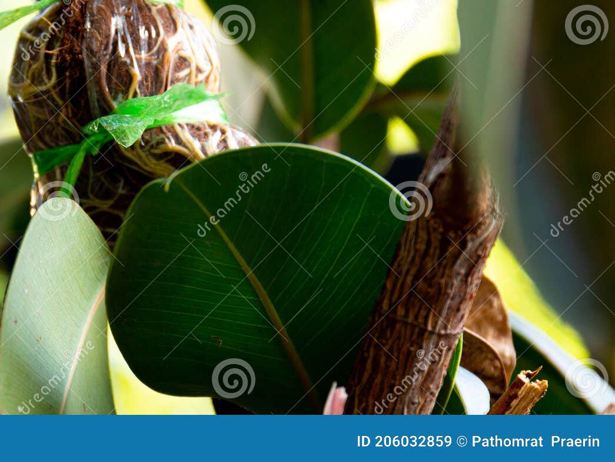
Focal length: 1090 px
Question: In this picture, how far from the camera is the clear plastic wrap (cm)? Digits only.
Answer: 37.6

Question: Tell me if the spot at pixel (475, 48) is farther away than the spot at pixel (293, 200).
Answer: No

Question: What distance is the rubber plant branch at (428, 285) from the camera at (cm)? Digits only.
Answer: 31.7

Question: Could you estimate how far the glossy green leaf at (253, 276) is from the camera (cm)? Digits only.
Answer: 35.5

